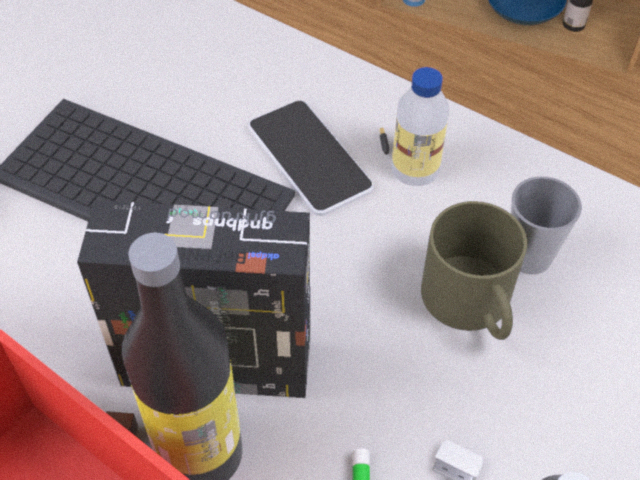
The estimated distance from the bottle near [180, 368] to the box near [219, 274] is 8.8 cm.
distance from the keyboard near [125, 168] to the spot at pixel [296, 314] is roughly 34.9 cm
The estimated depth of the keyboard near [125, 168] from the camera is 99.8 cm.
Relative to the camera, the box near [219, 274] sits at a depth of 70.0 cm.
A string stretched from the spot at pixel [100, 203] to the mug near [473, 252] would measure 39.0 cm.
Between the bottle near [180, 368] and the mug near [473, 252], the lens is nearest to the bottle.
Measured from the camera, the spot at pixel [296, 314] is 73.8 cm away.
